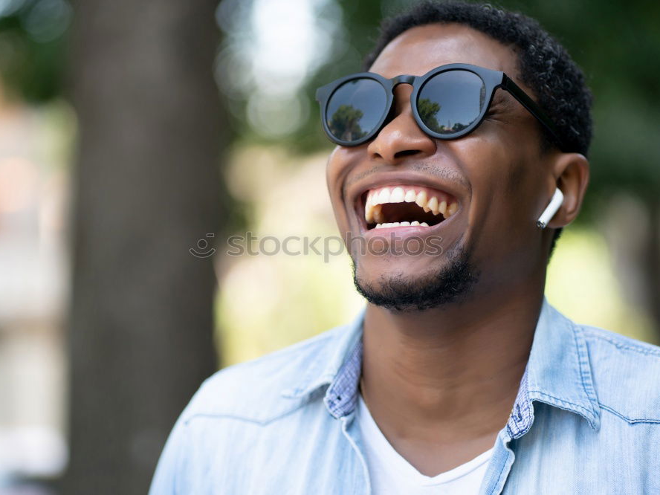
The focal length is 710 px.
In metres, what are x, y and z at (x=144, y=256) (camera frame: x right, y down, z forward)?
(-1.05, 0.05, 4.01)

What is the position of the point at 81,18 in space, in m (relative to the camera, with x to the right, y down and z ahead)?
(-1.48, -1.37, 4.22)

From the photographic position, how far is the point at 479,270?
225 cm

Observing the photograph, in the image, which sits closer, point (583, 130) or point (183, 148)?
point (583, 130)

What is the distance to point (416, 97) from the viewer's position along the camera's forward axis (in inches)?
89.7

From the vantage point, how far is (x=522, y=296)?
7.74 ft

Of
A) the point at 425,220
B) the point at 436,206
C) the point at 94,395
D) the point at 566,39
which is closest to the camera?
the point at 436,206

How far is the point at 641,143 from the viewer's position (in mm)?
5123

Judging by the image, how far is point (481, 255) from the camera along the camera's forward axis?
7.38 ft

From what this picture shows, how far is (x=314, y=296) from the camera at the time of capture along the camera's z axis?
1703 centimetres

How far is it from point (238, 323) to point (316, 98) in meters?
13.4

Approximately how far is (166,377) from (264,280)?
12.9 meters

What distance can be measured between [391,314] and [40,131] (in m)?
12.6

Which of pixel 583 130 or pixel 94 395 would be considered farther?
pixel 94 395

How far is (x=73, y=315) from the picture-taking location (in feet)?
13.4

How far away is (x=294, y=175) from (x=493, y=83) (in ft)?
25.4

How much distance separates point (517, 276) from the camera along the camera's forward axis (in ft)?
7.71

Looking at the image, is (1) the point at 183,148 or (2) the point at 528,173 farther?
(1) the point at 183,148

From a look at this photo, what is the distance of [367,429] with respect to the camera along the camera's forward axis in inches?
89.9

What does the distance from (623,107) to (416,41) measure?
126 inches

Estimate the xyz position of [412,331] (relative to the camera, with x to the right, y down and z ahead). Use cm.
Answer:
(26, 27, 228)

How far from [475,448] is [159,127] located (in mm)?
2703

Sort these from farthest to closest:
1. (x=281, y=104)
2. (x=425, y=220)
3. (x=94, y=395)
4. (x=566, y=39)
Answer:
(x=281, y=104) > (x=566, y=39) > (x=94, y=395) > (x=425, y=220)
